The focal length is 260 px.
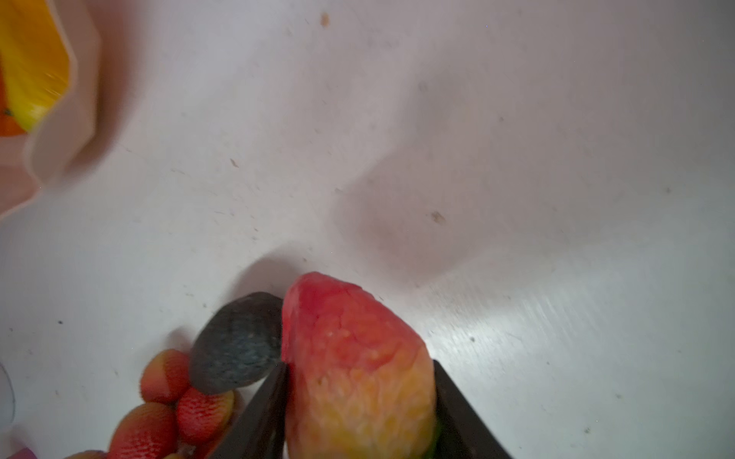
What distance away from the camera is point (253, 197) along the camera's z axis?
18.8 centimetres

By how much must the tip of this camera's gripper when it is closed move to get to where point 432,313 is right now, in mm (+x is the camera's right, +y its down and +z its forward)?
(49, -3, 59)

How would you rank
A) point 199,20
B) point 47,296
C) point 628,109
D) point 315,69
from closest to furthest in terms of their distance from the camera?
point 628,109 < point 315,69 < point 199,20 < point 47,296

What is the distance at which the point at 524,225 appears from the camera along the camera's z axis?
134 mm

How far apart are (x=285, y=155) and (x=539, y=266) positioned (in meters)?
0.163

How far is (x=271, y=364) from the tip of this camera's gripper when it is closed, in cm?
7.7

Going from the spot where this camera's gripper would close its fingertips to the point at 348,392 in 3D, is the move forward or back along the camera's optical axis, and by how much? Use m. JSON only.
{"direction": "back", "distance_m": 0.029}

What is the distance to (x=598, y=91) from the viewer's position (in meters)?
0.120

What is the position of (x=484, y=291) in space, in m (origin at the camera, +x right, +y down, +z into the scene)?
(0.073, 0.033, 0.143)

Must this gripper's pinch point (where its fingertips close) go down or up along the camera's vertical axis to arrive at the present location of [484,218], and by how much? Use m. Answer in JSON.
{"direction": "up", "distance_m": 0.055}

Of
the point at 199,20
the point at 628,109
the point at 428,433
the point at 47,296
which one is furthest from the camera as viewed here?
the point at 47,296

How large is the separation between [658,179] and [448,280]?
3.98 inches

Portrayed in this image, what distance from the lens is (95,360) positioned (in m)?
0.271

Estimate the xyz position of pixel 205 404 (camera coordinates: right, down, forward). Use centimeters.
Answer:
(-10.9, 12.1, 19.0)

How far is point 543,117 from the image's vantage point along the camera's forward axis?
12.8cm

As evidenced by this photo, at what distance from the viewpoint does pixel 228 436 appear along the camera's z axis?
6.3cm

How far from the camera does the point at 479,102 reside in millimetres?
137

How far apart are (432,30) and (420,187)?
0.080 meters

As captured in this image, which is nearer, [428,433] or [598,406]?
[428,433]

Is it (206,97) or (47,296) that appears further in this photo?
(47,296)

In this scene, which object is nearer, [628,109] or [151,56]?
[628,109]

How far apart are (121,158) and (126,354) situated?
17.6 cm

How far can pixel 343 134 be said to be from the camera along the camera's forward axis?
162 mm

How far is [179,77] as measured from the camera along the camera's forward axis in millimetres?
202

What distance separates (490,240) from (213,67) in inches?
8.63

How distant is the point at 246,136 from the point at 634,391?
0.259 meters

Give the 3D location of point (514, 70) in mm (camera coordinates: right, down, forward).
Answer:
(82, -75, 130)
